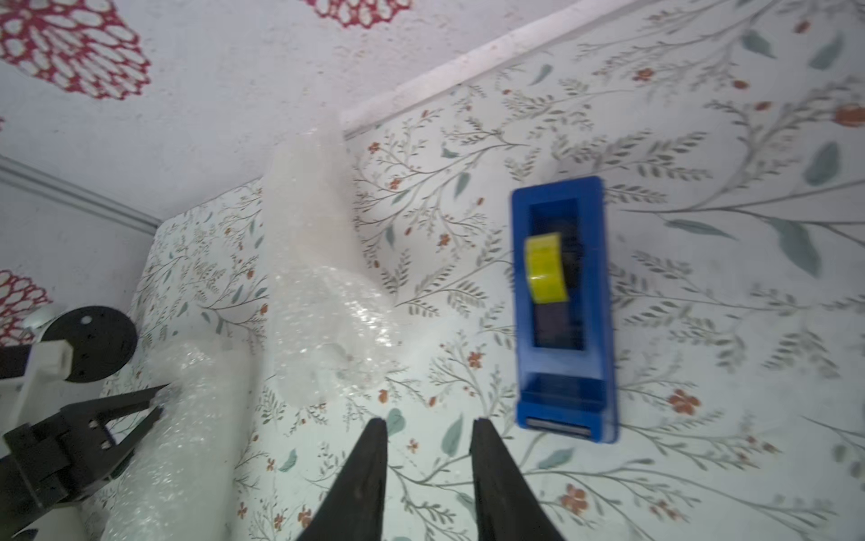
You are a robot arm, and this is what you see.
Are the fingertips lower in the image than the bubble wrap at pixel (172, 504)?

No.

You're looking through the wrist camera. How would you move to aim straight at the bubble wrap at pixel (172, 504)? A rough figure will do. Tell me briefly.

24 centimetres left and 22 centimetres down to line up with the bubble wrap at pixel (172, 504).

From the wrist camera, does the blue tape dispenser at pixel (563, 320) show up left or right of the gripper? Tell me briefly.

From what I can see, right.

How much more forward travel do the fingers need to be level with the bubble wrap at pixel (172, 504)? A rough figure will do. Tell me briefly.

9 centimetres.

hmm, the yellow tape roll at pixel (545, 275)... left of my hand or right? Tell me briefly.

Looks like right.

